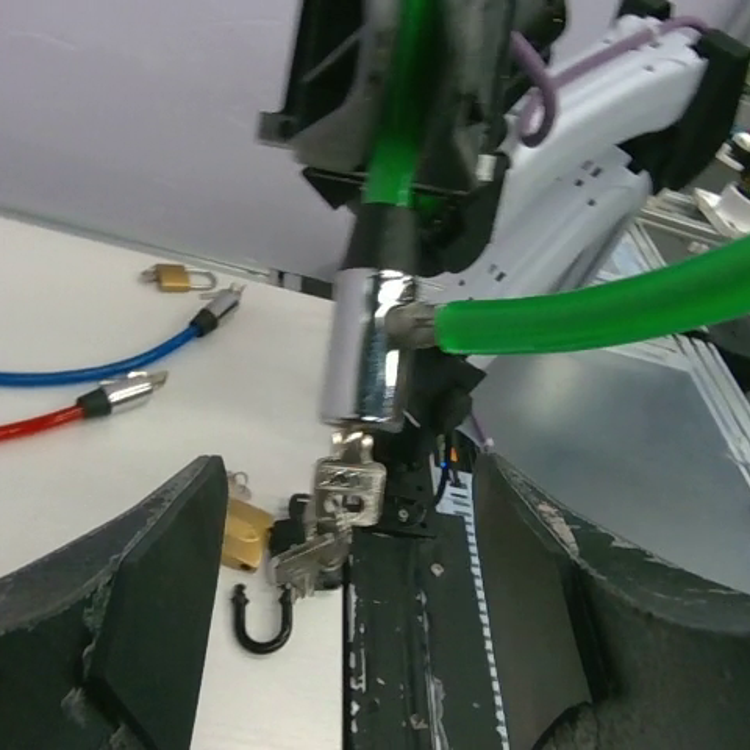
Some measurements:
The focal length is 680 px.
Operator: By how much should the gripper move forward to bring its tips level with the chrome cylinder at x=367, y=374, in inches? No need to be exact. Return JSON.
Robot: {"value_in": 1}
